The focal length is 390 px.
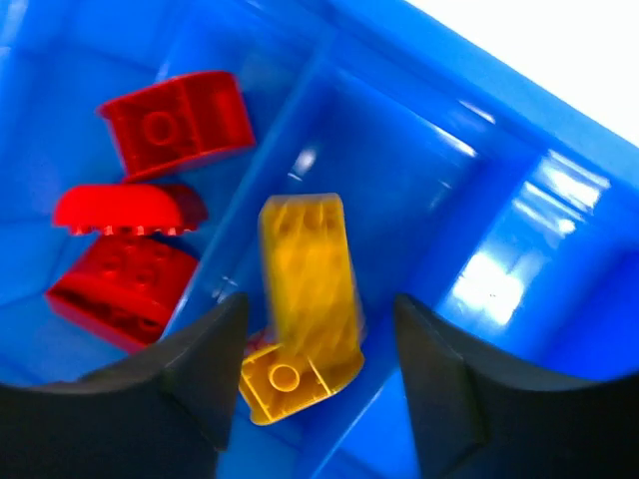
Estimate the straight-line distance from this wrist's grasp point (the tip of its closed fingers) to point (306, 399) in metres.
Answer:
0.054

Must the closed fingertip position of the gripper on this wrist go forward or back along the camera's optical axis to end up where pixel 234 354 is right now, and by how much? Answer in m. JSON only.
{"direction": "back", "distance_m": 0.031}

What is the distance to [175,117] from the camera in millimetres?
162

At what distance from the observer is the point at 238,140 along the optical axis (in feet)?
0.562

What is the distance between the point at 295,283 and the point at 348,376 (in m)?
0.050

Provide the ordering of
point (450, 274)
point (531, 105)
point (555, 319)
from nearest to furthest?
point (531, 105) < point (450, 274) < point (555, 319)

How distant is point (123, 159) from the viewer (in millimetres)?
172

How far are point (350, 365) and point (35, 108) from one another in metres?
0.164

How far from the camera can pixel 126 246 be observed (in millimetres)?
188

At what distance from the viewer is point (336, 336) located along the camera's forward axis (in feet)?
0.564

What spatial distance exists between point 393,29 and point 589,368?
167 mm

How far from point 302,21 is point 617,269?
0.609 ft

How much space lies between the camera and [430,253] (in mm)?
188

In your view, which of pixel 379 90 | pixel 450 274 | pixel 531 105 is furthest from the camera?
pixel 379 90

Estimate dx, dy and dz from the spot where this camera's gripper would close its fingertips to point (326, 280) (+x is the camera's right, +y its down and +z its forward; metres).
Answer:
(0.003, -0.006, 0.019)

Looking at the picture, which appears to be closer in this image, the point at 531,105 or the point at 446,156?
the point at 531,105

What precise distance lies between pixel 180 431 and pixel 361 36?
11.6 cm

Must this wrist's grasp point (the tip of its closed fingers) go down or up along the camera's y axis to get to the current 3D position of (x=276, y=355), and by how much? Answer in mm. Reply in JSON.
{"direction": "down", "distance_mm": 28}

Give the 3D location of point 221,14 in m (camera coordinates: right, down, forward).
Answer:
(-0.049, -0.108, 0.182)

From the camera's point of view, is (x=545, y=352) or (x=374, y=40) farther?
(x=545, y=352)

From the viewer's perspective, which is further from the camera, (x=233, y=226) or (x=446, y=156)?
(x=446, y=156)

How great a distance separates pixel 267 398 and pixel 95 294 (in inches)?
3.74

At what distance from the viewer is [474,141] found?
0.561 ft

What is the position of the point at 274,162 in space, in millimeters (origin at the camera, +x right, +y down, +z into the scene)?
(-22, -34, 162)

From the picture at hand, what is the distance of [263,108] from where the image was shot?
189 millimetres

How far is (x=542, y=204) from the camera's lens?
0.611ft

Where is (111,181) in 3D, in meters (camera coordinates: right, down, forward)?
(-0.114, -0.033, 0.206)
